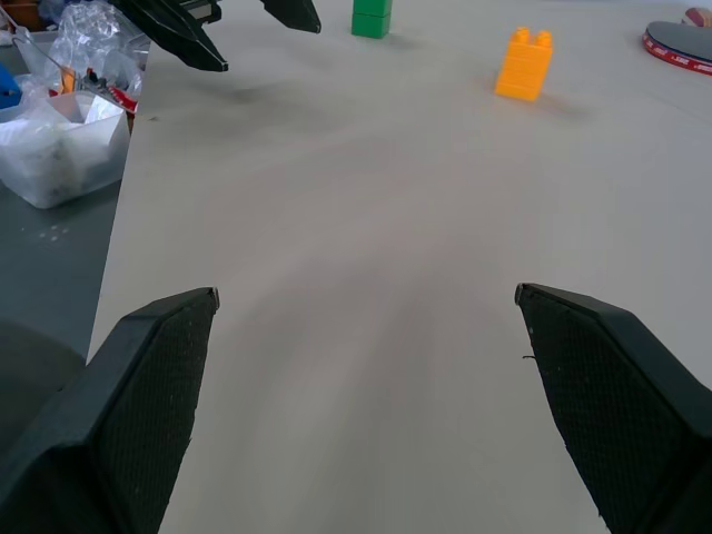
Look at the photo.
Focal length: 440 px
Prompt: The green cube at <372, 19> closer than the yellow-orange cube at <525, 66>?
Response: no

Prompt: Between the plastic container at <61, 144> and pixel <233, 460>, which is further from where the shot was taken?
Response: the plastic container at <61, 144>

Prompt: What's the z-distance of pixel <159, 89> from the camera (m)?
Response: ~0.294 m

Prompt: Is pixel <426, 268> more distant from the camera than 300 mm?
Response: no

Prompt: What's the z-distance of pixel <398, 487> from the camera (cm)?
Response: ~11.2 cm

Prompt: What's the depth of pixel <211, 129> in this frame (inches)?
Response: ~10.1 in

